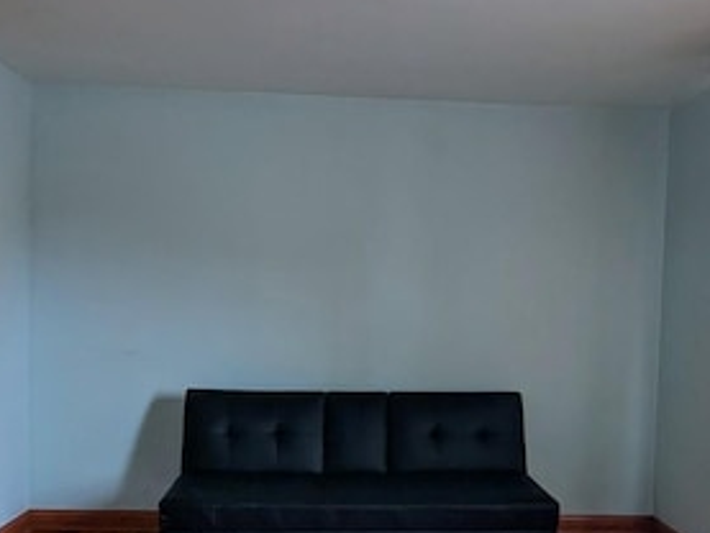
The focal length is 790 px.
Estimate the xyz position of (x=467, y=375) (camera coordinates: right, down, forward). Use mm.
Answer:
(574, 559, 3922)

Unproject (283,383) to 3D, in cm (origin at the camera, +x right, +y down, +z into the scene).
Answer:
(-35, 59, 392)

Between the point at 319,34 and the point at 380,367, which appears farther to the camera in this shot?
the point at 380,367

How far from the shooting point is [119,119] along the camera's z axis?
3979 millimetres

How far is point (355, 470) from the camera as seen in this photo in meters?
3.63

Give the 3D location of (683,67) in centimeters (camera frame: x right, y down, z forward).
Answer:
(136, -81, 331)

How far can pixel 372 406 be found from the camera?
373 cm

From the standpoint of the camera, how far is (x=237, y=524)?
3.06 meters

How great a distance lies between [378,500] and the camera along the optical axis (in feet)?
10.3

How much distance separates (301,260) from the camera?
3.94 m

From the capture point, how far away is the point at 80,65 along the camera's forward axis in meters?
3.64

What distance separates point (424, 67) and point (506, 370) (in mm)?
1519

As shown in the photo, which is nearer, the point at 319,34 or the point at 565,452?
the point at 319,34

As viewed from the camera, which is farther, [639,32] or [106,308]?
[106,308]

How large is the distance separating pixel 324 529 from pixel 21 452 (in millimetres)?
1648

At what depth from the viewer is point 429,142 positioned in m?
3.98

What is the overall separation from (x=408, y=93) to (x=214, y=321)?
145cm

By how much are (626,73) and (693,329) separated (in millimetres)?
1191

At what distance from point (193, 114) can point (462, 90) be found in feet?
4.29

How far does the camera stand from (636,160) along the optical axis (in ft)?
13.0

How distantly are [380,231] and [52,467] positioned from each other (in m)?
2.00
